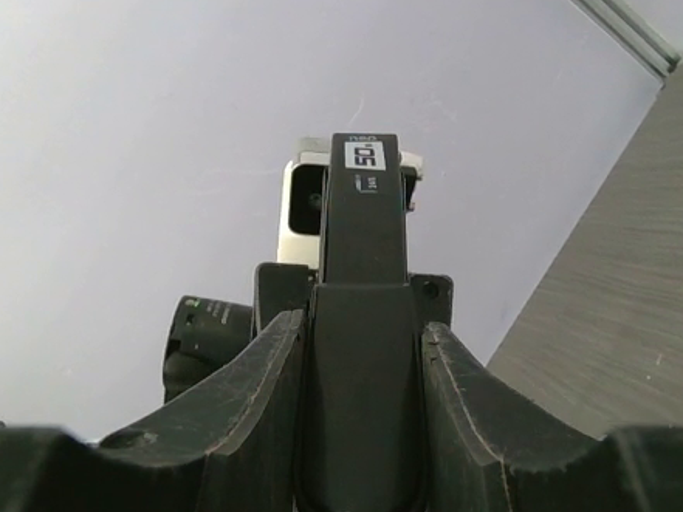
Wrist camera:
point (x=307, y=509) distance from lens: 12 centimetres
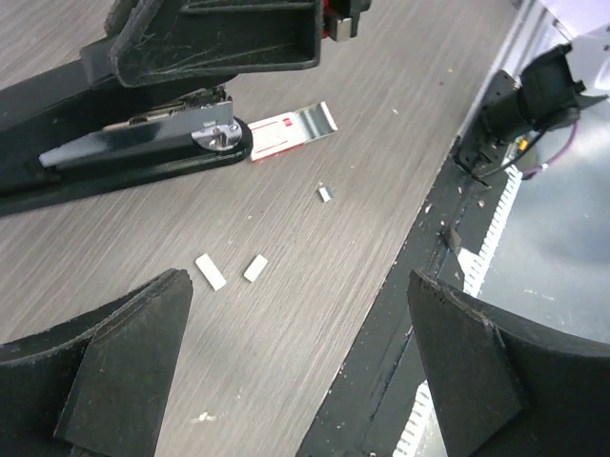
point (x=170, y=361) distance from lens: 13 centimetres
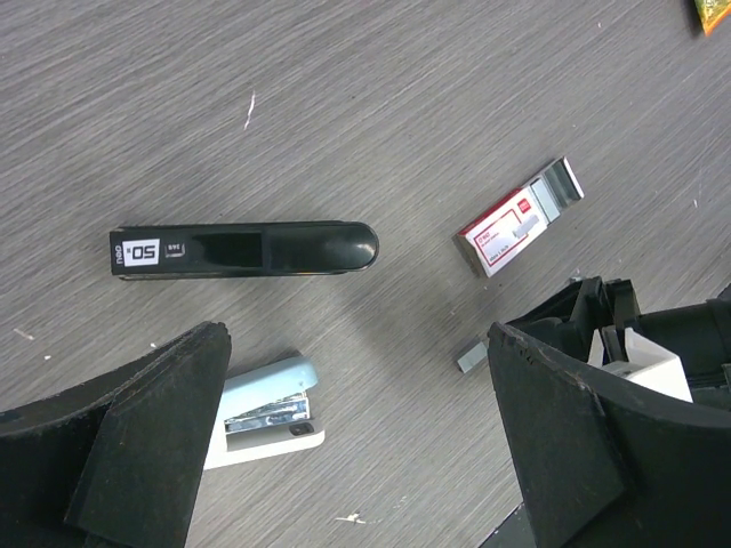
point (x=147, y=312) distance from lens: 27 centimetres
